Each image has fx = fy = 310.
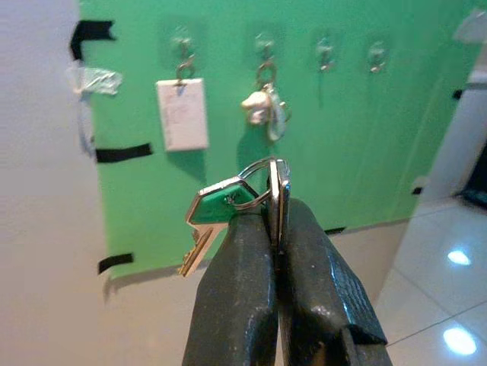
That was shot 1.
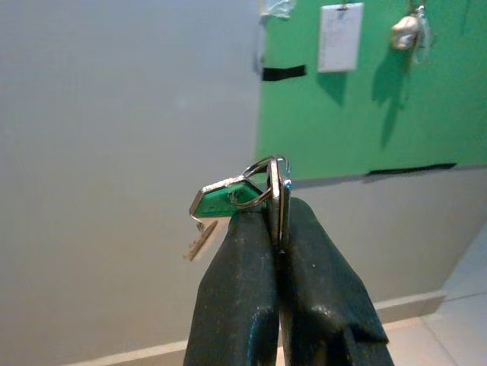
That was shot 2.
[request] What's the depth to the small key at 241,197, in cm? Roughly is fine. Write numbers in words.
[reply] nine centimetres
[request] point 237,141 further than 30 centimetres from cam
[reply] yes
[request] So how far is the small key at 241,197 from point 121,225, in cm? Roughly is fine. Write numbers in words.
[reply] forty-two centimetres
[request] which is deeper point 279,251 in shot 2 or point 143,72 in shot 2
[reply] point 143,72 in shot 2
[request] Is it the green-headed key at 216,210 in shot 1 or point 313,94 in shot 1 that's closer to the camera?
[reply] the green-headed key at 216,210 in shot 1
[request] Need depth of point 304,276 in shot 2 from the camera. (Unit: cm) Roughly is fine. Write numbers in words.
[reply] six centimetres
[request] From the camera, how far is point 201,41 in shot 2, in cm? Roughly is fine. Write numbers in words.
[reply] thirty-four centimetres
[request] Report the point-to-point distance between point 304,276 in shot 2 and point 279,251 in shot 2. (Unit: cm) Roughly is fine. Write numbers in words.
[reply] one centimetre
